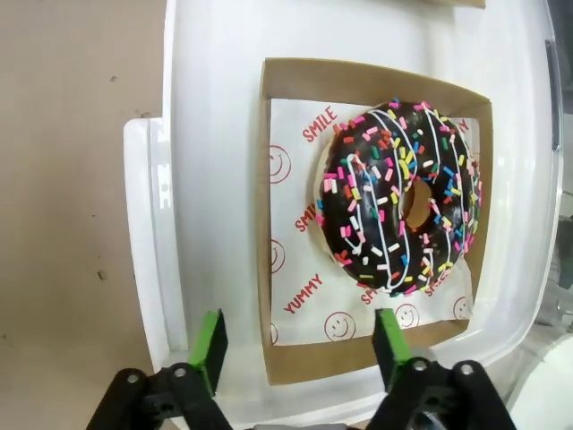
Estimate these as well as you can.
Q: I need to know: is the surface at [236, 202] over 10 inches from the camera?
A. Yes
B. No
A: B
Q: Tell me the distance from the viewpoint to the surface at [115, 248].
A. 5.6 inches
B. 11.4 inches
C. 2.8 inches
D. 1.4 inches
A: A
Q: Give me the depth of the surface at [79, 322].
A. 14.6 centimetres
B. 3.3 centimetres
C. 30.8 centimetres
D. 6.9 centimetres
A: A
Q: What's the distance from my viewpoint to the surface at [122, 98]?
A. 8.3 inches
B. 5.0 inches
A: B
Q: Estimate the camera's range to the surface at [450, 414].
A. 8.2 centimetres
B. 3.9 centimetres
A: A
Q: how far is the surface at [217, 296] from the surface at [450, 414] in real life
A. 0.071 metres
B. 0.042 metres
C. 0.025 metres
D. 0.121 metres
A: D
